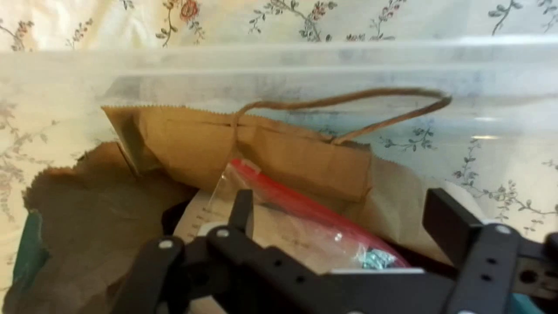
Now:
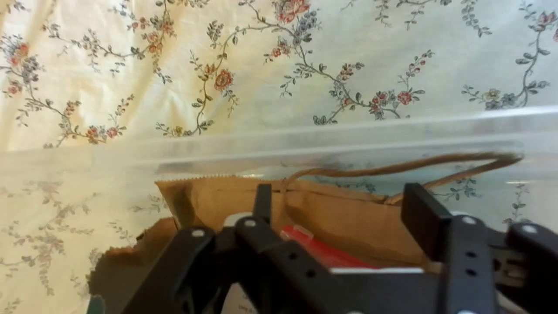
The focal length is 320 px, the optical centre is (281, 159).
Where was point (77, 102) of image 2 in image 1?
[30, 22]
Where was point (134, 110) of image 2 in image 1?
[94, 36]
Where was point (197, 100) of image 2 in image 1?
[161, 30]
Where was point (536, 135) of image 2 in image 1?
[496, 92]
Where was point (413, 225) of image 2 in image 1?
on the gripper
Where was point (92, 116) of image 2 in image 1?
[47, 40]
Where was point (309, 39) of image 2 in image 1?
out of view
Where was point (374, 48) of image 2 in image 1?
out of view
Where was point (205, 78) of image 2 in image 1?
[169, 6]
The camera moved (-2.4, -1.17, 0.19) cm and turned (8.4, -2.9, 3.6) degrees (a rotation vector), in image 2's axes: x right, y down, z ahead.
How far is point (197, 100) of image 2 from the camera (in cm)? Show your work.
Match in image 1: (161, 30)
Lens distortion: small
Without the rotation = (161, 30) rotated by (-8.4, 2.9, -3.6) degrees = (178, 90)
Shift in x = 178 - 197 = -19 px
Pixels from centre = 178 - 281 = -103 px
Depth = (focal length * move right - pixels from centre * move ahead) / shift = (320 * (-2.4) - (-103) * 0.19) / (-19) = (-768 - (-19.57)) / (-19) = -748.43 / (-19) = 39.4 cm
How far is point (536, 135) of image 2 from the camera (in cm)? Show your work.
Match in image 1: (496, 92)
Lens distortion: small
Without the rotation = (496, 92) rotated by (-8.4, 2.9, -3.6) degrees = (512, 124)
Shift in x = 512 - 536 = -24 px
Pixels from centre = 512 - 281 = 231 px
Depth = (focal length * move right - pixels from centre * move ahead) / shift = (320 * (-2.4) - 231 * 0.19) / (-24) = (-768 - 43.89) / (-24) = -811.89 / (-24) = 33.8 cm
